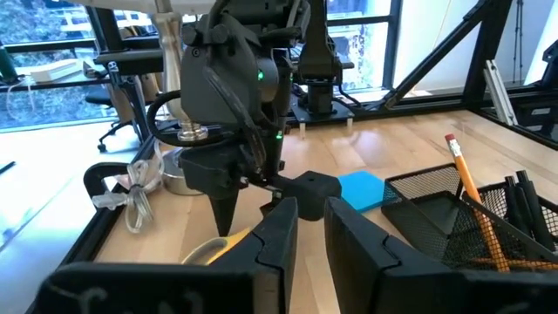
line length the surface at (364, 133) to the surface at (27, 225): 80.7 in
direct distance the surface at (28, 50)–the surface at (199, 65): 135.5 in
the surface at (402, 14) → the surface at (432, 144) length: 113.7 in
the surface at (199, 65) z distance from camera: 8.3 in
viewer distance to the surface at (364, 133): 23.0 in
